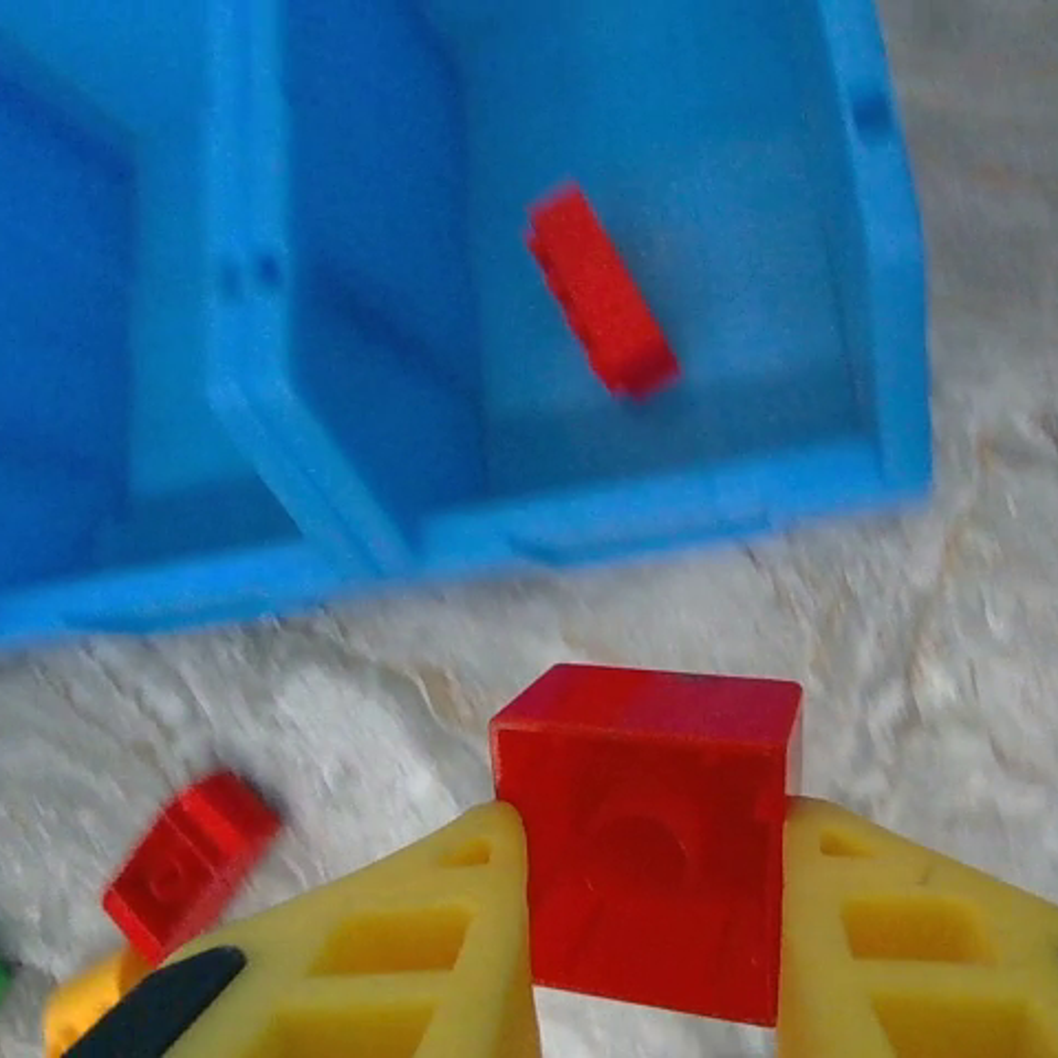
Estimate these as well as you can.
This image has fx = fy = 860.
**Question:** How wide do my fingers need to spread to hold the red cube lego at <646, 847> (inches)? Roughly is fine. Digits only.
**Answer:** 1

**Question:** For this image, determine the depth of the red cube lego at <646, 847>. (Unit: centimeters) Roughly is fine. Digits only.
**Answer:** 9

